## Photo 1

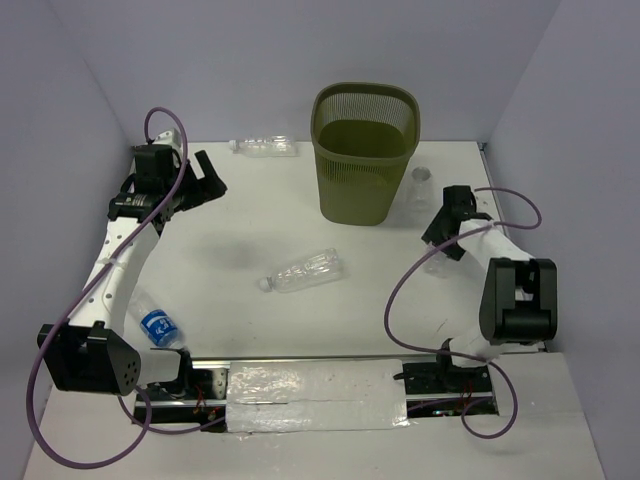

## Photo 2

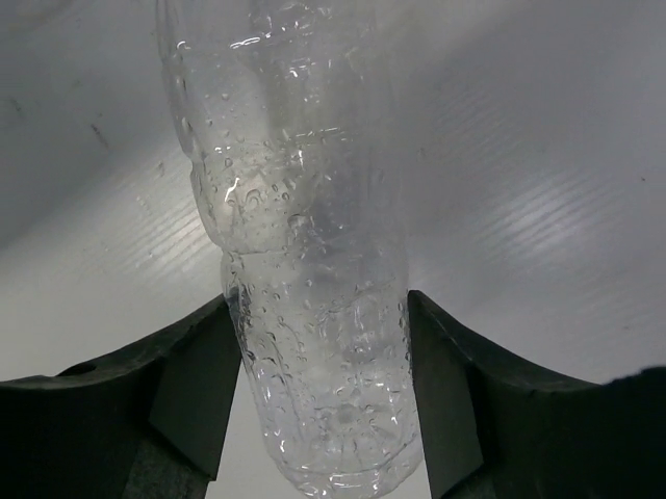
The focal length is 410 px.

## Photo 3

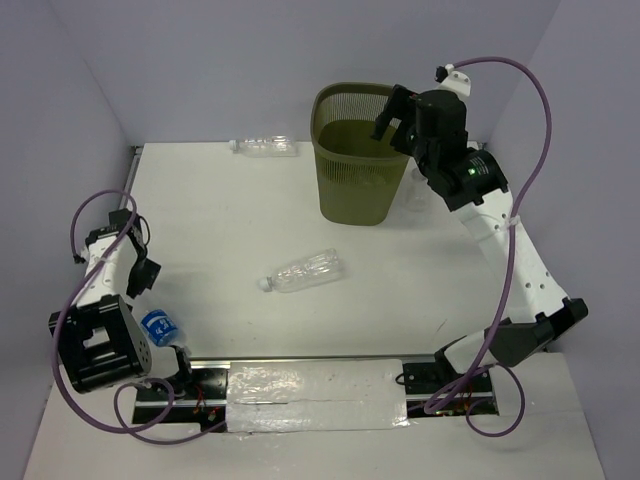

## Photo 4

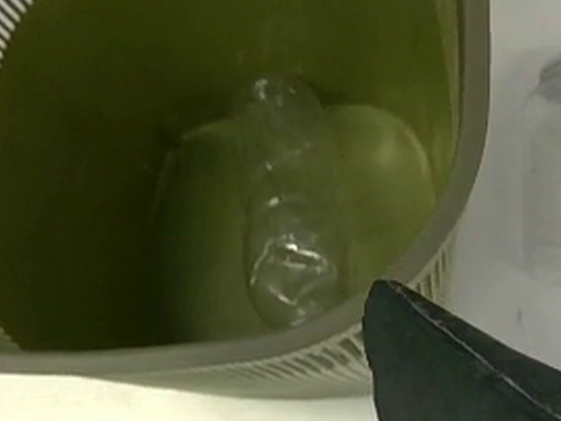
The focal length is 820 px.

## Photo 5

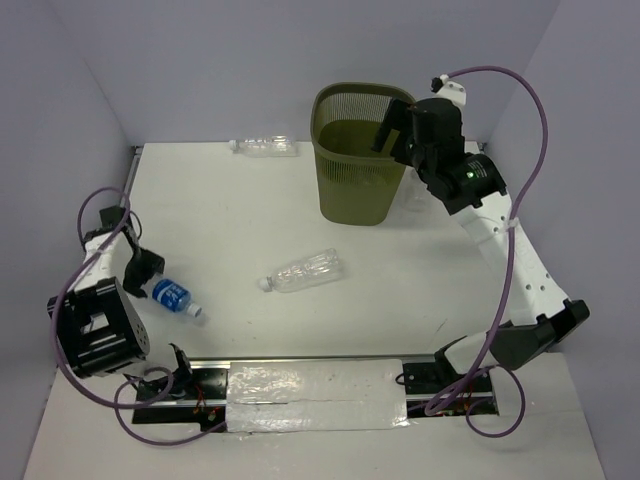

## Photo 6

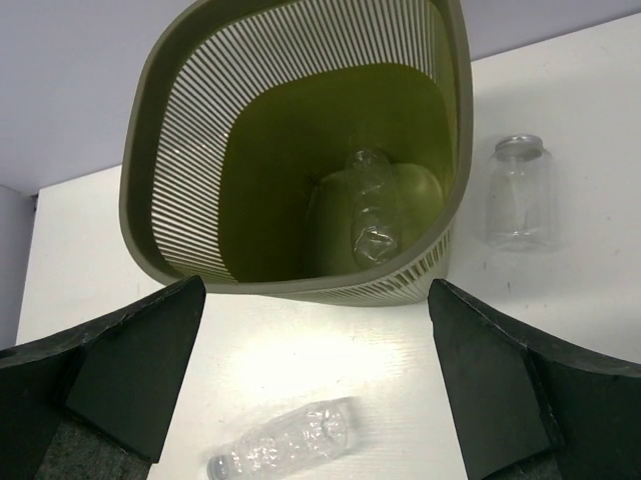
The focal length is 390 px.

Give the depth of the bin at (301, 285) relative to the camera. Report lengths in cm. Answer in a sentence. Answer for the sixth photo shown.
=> The camera's distance to the bin at (301, 285) comes out to 22.5 centimetres.
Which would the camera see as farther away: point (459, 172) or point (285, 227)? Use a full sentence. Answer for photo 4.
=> Of point (459, 172) and point (285, 227), the more remote from the camera is point (285, 227).
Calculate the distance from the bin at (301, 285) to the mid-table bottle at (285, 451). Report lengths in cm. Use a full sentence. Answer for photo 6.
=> A straight line from the bin at (301, 285) to the mid-table bottle at (285, 451) would be 36.7 centimetres long.
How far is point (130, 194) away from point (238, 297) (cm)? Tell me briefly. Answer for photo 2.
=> Between point (130, 194) and point (238, 297), the distance is 8.2 centimetres.
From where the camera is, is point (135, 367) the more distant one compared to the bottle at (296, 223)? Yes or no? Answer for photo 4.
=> no
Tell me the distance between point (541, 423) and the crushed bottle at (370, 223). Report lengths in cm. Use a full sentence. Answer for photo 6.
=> The segment joining point (541, 423) and the crushed bottle at (370, 223) has a length of 41.5 centimetres.
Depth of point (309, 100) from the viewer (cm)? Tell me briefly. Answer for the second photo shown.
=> The camera's distance to point (309, 100) comes out to 13.5 centimetres.
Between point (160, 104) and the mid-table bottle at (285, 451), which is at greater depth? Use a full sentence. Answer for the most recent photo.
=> Comparing point (160, 104) with the mid-table bottle at (285, 451), the object at greater depth is the mid-table bottle at (285, 451).
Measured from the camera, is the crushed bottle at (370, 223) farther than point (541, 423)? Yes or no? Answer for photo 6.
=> yes
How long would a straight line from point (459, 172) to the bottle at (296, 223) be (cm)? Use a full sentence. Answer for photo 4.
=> The real-world distance between point (459, 172) and the bottle at (296, 223) is approximately 27.8 centimetres.
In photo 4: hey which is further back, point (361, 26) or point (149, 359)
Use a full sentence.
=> Between point (361, 26) and point (149, 359), the object deeper in the scene is point (361, 26).
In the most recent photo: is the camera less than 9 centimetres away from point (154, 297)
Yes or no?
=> no
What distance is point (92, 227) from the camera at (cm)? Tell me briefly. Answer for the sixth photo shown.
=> The photo places point (92, 227) at a depth of 72.1 centimetres.
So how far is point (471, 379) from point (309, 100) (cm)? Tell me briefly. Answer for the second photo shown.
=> The distance separating point (471, 379) and point (309, 100) is roughly 10.1 centimetres.
